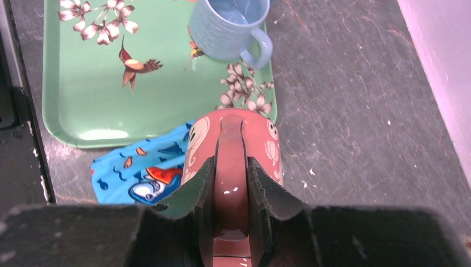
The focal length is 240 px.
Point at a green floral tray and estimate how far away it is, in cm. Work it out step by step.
Location: (133, 80)
Edge pixels: (44, 73), (271, 73)
Apparent span = 271 - 44 = 227 px
True span ≈ 30.6 cm
Distance = focal length * true span / apparent span = 240 * 30.6 / 227 = 32.4 cm
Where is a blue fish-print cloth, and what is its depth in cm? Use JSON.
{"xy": [131, 180], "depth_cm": 29.0}
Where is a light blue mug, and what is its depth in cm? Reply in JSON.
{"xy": [226, 20], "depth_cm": 28.9}
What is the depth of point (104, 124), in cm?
31.0
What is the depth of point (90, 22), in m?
0.328
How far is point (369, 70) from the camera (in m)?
0.467
